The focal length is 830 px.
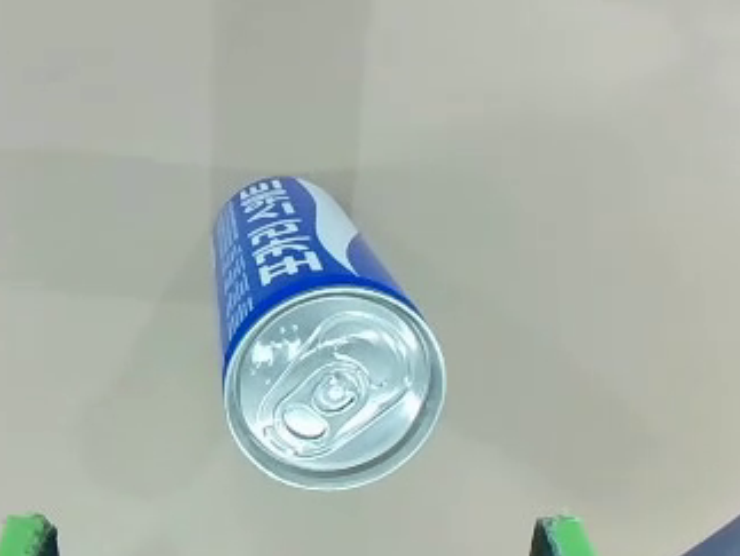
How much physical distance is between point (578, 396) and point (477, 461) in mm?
53

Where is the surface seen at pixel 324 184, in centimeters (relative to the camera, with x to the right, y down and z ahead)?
(-1.7, -3.5, 30.6)

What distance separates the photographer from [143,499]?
330 mm

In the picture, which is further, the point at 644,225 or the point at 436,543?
the point at 436,543

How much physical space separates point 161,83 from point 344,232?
0.340ft

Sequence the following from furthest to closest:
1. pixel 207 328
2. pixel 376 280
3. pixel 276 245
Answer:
pixel 207 328
pixel 276 245
pixel 376 280

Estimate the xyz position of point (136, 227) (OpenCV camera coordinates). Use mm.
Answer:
(-86, -19, 297)

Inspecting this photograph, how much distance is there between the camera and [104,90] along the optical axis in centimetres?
28.0

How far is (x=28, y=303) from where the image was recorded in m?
0.297

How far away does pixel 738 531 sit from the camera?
1549mm

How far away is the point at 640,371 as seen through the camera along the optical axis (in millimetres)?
358

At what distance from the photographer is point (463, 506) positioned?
1.185 feet

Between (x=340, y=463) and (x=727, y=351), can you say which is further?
(x=727, y=351)

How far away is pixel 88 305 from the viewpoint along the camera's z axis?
0.301 metres

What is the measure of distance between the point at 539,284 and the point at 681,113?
95 mm

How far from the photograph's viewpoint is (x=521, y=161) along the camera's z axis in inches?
12.52

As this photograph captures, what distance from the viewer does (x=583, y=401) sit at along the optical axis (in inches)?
14.05

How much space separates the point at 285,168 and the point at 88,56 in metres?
0.083

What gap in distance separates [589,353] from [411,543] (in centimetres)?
11.7

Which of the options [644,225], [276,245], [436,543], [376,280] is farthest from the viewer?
[436,543]

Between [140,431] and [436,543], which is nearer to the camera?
[140,431]

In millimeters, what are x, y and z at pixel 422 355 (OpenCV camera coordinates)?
(12, 18, 192)

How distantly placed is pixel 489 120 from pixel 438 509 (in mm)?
171
